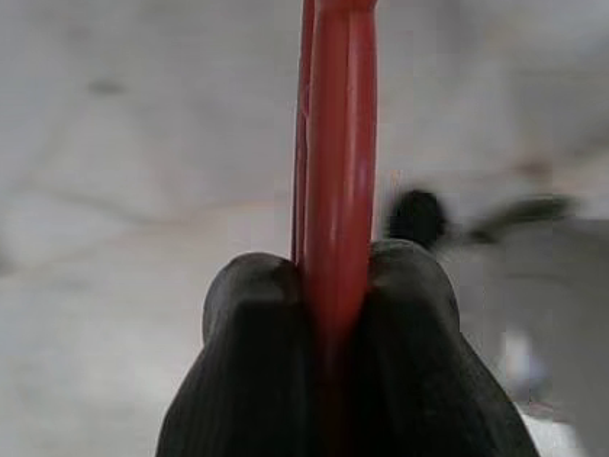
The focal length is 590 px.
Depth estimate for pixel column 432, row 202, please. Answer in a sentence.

Measured from the camera, pixel column 432, row 202 is 57.6 cm away.

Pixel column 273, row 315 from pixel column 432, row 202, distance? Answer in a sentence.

From pixel column 273, row 315 to pixel column 432, row 202 it is 52.6 cm.

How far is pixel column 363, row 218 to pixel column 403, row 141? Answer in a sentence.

distance from pixel column 363, row 218 to pixel column 403, row 141 is roughly 51.1 cm

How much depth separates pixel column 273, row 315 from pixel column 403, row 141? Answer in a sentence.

The additional distance from the camera to pixel column 403, row 141, beyond pixel column 273, row 315, is 50.5 cm.

